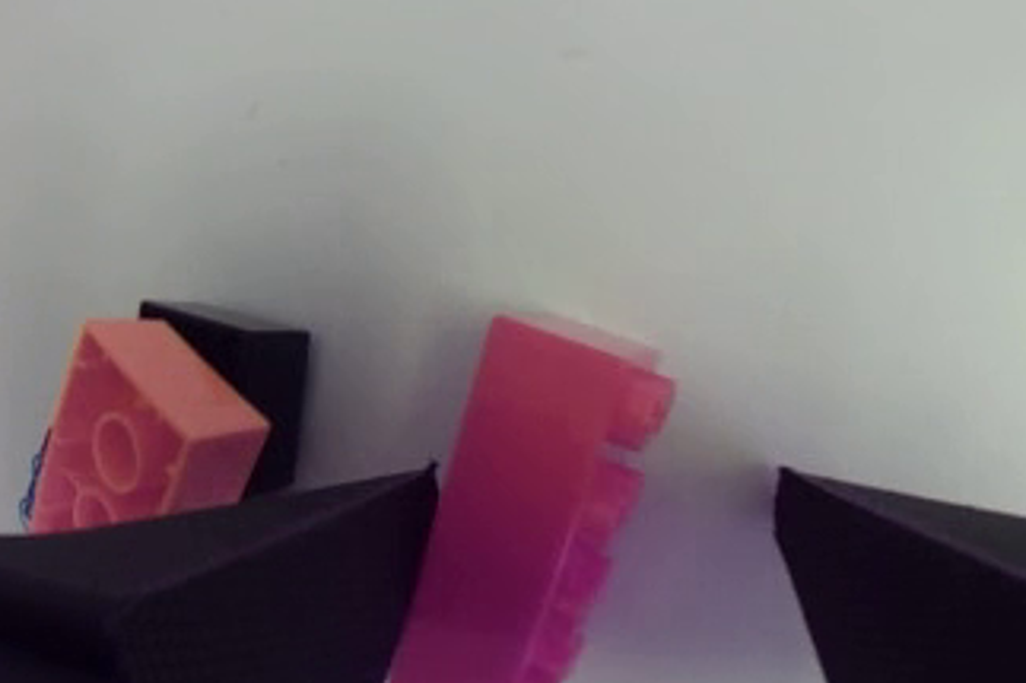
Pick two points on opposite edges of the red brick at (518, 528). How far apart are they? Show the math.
True size ~ 2.6 cm
Edge pixels: (439, 502), (608, 559)
Size in the image = sqrt((608 - 439)**2 + (559 - 502)**2) = 178 px
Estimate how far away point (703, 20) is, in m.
0.12
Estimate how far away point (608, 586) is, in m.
0.12
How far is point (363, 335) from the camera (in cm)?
13.2
